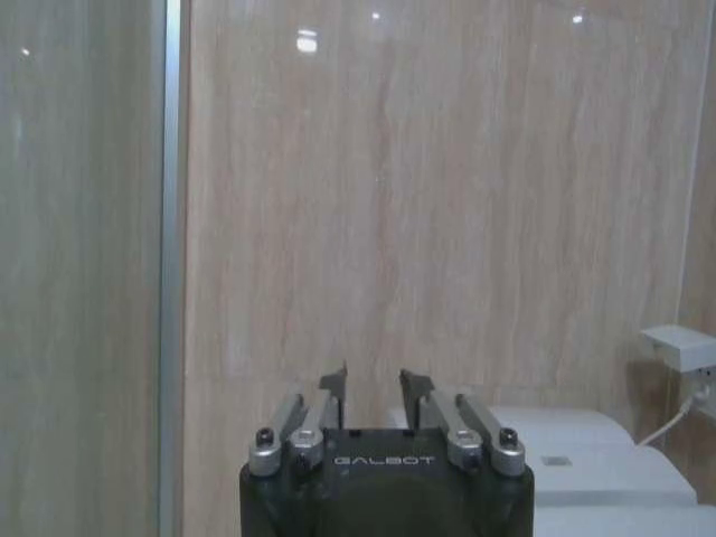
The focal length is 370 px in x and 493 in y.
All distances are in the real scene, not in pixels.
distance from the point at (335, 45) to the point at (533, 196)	46.0 cm
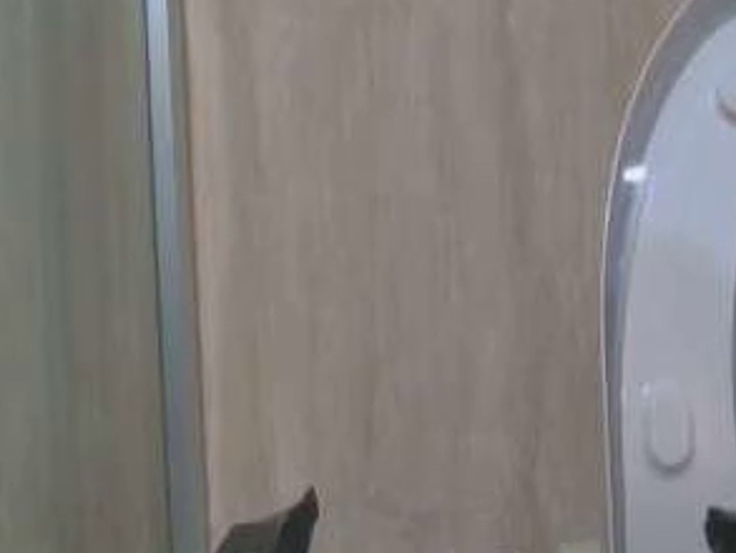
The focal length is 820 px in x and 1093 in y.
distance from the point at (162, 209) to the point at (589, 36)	48.6 cm
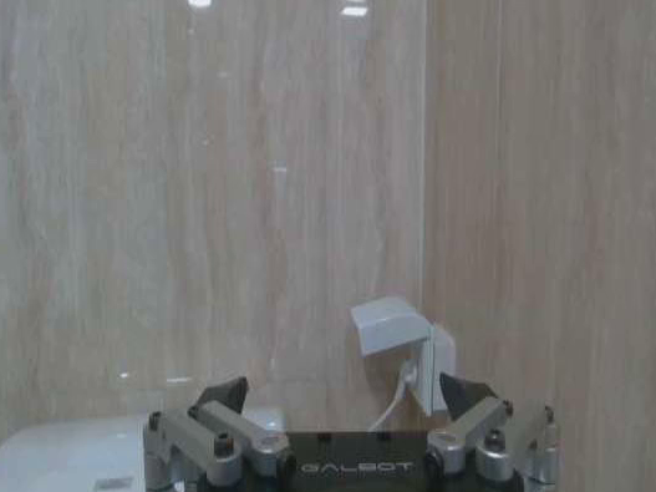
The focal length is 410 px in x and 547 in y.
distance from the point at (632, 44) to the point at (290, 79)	51.4 cm
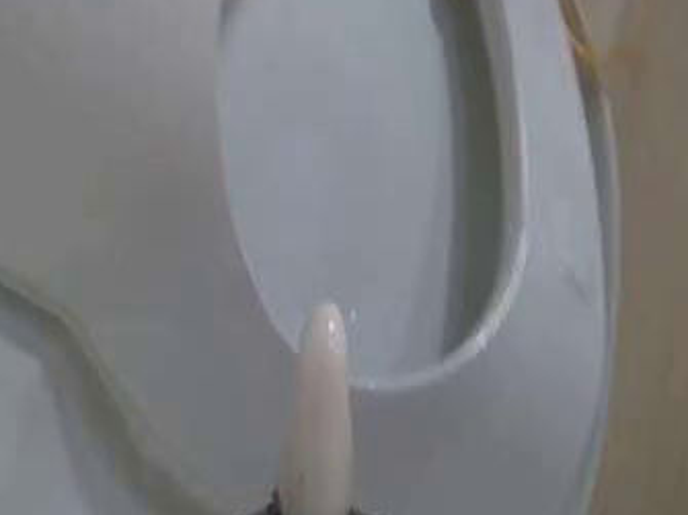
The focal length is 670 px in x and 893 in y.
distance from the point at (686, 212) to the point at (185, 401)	67.8 cm
